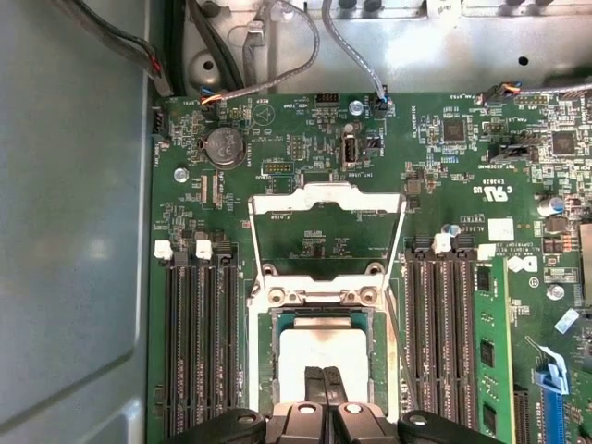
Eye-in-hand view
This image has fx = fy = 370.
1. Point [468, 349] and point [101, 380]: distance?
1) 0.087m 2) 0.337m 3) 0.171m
3)
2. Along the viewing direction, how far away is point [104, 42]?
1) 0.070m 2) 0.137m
2)
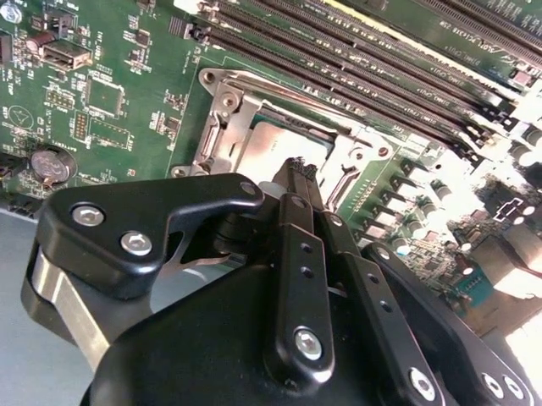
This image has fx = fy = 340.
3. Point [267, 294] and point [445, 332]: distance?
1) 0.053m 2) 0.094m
1)
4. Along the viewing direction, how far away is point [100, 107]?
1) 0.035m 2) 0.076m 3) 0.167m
3)
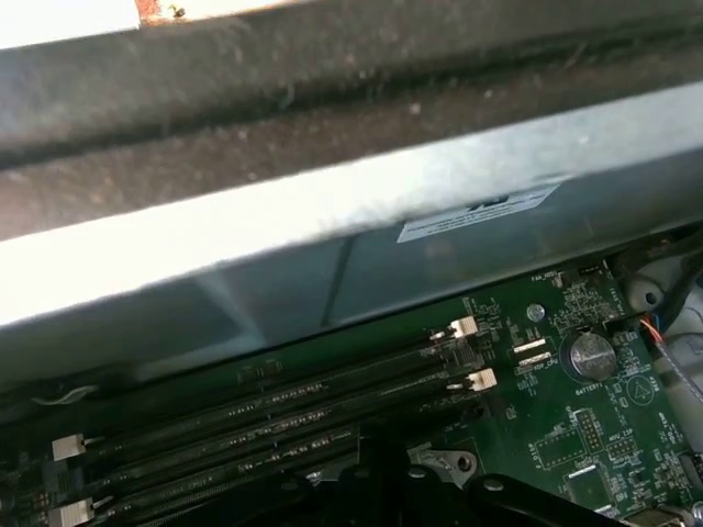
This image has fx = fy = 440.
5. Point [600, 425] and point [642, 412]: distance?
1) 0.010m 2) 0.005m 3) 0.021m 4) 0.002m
3)
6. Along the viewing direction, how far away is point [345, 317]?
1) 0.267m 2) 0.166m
2)
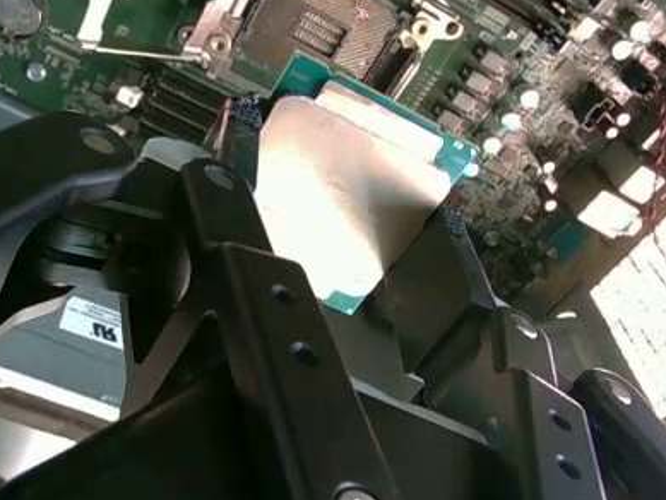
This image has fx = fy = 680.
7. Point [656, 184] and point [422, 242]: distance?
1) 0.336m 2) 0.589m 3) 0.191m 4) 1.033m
3)
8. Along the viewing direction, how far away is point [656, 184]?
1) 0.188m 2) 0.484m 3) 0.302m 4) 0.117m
3)
